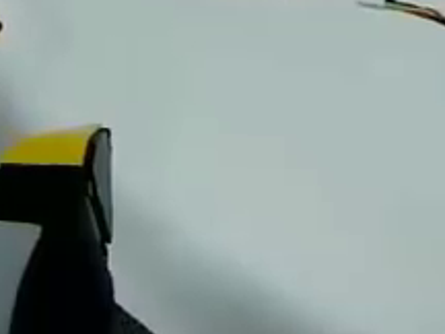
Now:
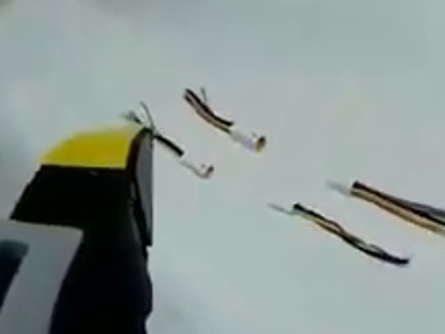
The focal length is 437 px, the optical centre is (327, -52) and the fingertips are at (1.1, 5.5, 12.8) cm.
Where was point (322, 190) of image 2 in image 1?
out of view
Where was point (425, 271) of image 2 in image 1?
out of view
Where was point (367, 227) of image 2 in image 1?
out of view
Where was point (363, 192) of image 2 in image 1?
out of view
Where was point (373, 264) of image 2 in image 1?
out of view
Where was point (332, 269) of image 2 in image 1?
[432, 48]
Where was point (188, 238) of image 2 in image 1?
[274, 51]
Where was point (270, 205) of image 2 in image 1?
[359, 2]
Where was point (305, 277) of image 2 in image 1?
[413, 61]
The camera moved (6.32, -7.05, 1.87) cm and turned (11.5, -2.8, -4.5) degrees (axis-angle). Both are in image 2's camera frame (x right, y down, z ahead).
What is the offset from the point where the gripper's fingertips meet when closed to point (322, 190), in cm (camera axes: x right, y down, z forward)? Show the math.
Same point in image 1: out of view, so can't triangulate
Depth ≈ 24.5 cm
Right of the camera ≈ -0.3 cm
Down from the camera ≈ 15.2 cm
From the fingertips = (right, down, depth) - fingertips = (-0.3, 15.2, 24.5) - (1.1, 5.5, 12.8) = (-1.4, 9.7, 11.7) cm
Between the fingers? no
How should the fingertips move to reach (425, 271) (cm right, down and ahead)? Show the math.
Same point in image 1: out of view, so can't triangulate
Depth ≈ 18.6 cm
Right of the camera ≈ 5.3 cm
Down from the camera ≈ 17.6 cm
From the fingertips = (right, down, depth) - fingertips = (5.3, 17.6, 18.6) - (1.1, 5.5, 12.8) = (4.2, 12.1, 5.8) cm
Between the fingers? no
